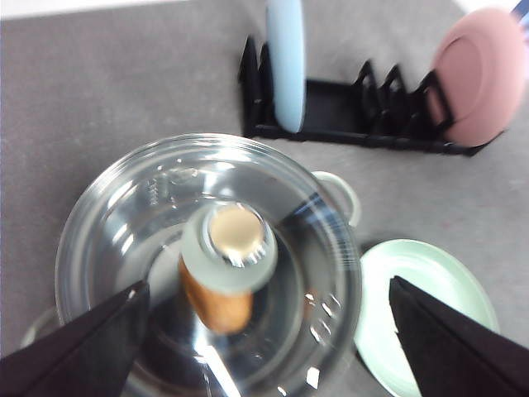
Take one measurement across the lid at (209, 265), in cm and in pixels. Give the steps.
Physical size ≈ 24.3 cm
Edges: (56, 264), (359, 266)
Size in pixels = √((359 − 56)² + (266 − 264)²) = 303 px
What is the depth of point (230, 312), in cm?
33.2
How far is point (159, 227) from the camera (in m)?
0.382
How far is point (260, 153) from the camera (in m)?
0.365
